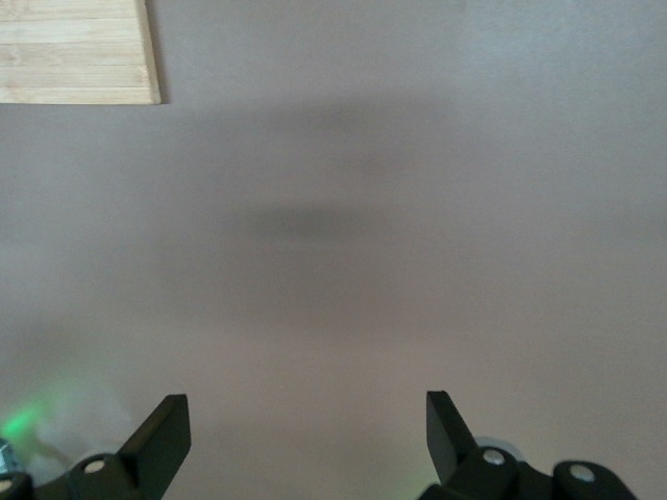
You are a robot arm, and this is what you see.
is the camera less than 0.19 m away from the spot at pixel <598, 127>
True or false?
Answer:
False.
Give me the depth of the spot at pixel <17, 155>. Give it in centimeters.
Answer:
53.3 cm.
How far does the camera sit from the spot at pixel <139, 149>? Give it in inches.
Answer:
19.3 in.
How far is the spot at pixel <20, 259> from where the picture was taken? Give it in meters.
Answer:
0.608 m.
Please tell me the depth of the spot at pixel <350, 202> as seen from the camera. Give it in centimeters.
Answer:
46.0 cm.
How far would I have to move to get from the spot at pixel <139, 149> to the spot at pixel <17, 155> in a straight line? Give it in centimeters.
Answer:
18.9 cm.
